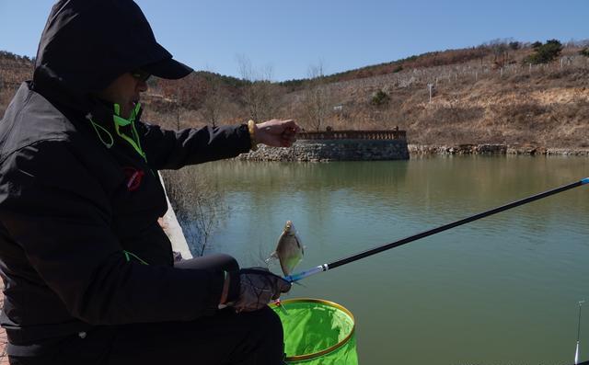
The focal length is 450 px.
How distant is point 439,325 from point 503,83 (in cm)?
4066

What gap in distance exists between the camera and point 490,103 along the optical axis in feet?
122

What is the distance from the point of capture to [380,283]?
225 inches

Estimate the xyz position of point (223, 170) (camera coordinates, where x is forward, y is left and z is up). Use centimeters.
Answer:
(2033, 319, 54)

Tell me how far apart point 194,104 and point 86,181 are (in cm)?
4694

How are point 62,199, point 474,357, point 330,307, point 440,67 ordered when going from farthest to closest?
point 440,67 → point 474,357 → point 330,307 → point 62,199

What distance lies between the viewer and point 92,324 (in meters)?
1.31

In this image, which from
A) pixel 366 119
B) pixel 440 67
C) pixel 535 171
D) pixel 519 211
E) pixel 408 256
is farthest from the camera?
pixel 440 67

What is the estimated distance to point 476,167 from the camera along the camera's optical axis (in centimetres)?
1977

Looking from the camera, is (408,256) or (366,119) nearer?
(408,256)

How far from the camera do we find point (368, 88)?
53125 millimetres

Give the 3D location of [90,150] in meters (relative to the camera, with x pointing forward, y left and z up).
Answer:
(1.32, 0.59, 0.09)

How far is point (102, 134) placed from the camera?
1466mm

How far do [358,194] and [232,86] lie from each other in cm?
4606

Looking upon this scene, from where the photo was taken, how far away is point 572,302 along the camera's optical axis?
5.04 m

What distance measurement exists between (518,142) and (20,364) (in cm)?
3205

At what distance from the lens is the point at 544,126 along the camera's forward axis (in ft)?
103

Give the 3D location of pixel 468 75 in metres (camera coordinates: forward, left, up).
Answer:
(46.34, -17.79, 10.89)

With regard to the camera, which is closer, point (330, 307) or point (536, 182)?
point (330, 307)

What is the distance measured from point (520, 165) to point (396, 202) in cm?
1159

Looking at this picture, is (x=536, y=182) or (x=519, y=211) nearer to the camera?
(x=519, y=211)

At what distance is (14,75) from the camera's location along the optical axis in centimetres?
4109

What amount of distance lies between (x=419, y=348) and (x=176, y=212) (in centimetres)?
617
